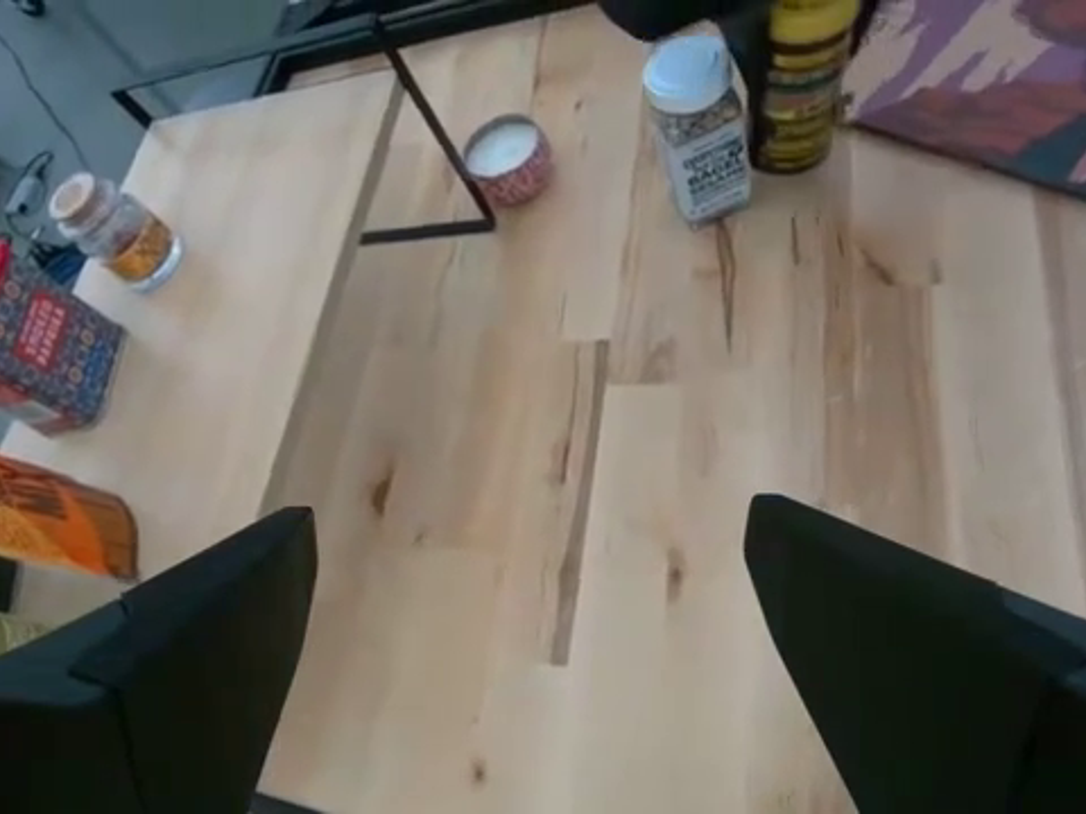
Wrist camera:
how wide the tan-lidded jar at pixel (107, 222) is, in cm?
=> About 3.9 cm across.
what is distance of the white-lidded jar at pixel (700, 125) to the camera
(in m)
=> Depth: 0.394 m.
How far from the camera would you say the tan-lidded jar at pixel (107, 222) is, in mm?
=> The tan-lidded jar at pixel (107, 222) sits about 381 mm away.
